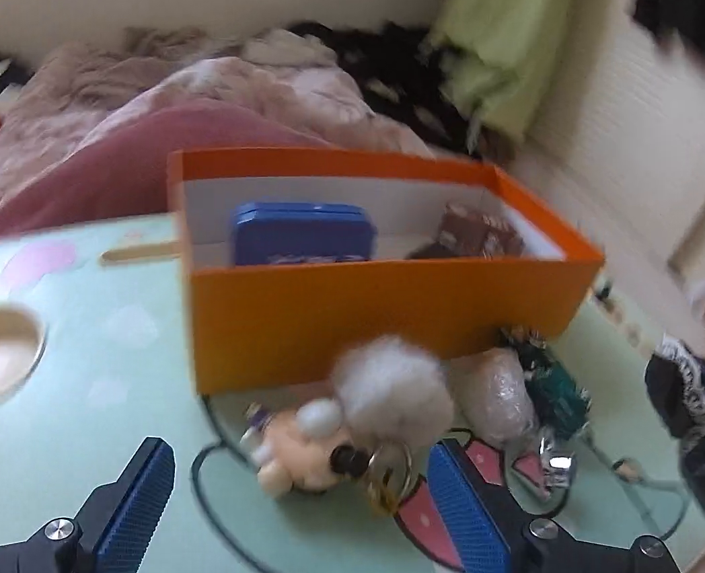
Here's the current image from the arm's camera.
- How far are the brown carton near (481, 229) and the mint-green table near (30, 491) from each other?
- 29.2 centimeters
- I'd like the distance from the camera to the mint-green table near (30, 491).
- 11.0 centimeters
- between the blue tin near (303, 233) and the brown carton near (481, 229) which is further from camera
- The brown carton
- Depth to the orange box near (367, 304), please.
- 16.3 centimeters
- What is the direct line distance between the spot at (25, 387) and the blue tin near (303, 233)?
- 15.3 centimeters
